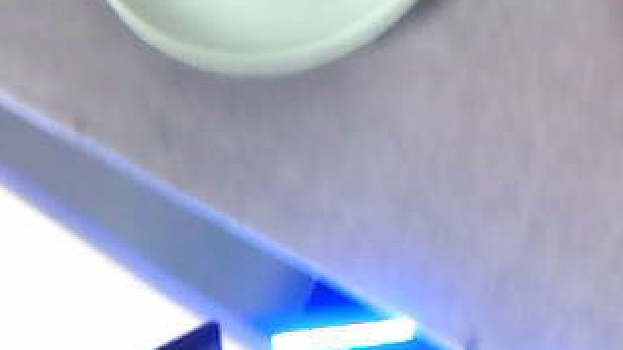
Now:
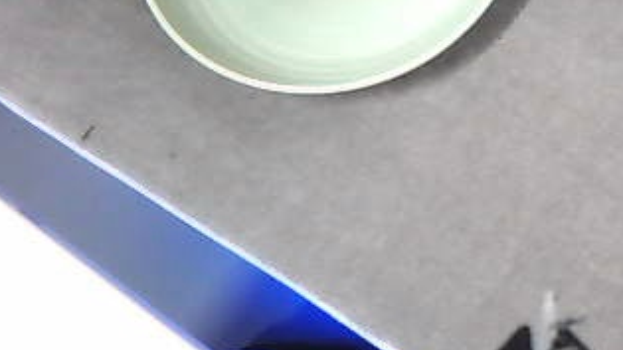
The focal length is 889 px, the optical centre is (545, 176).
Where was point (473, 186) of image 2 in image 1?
[477, 144]
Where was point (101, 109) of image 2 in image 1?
[87, 96]
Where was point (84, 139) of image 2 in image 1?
[78, 127]
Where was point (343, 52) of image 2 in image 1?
[315, 2]
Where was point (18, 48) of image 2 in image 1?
out of view
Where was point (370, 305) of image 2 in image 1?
[385, 288]
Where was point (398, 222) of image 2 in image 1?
[401, 193]
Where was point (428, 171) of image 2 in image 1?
[425, 130]
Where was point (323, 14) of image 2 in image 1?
out of view
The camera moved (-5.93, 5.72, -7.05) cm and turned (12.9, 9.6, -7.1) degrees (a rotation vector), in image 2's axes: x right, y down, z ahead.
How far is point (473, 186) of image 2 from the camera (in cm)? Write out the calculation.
Match in image 1: (477, 144)
Lens distortion: small
Corrected for the turn = (477, 144) rotated by (-12.9, -9.6, 7.1) degrees = (313, 330)
Shift in x = 313 - 473 = -160 px
Pixels from centre = 313 - 545 = -232 px
Depth = (focal length × move right - pixels from centre × move ahead) / shift = (889 × (-5.93) - (-232) × (-7.05)) / (-160) = (-5271.77 - 1635.6) / (-160) = -6907.37 / (-160) = 43.2 cm
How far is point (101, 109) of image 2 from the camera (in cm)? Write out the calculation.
Match in image 1: (87, 96)
Lens distortion: small
Corrected for the turn = (87, 96) rotated by (-12.9, -9.6, 7.1) degrees = (-117, 227)
Shift in x = -117 - 101 = -218 px
Pixels from centre = -117 - 545 = -662 px
Depth = (focal length × move right - pixels from centre × move ahead) / shift = (889 × (-5.93) - (-662) × (-7.05)) / (-218) = (-5271.77 - 4667.1) / (-218) = -9938.87 / (-218) = 45.6 cm
